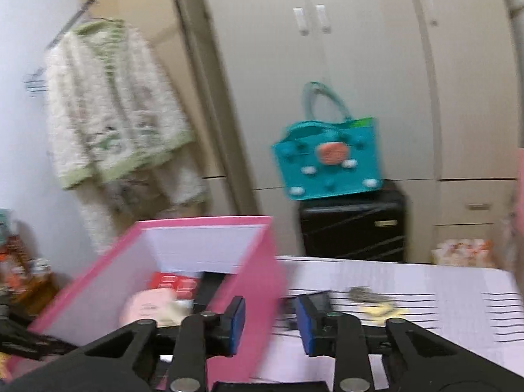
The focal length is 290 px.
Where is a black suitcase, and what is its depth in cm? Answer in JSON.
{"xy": [354, 225], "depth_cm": 84.9}
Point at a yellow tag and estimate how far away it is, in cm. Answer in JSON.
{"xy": [382, 310], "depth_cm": 31.1}
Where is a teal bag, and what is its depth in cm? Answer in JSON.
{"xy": [327, 161], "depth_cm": 79.2}
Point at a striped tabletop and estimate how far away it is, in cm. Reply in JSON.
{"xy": [446, 302], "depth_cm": 29.4}
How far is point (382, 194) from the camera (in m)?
0.84
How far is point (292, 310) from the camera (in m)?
0.34
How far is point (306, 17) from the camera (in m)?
0.73
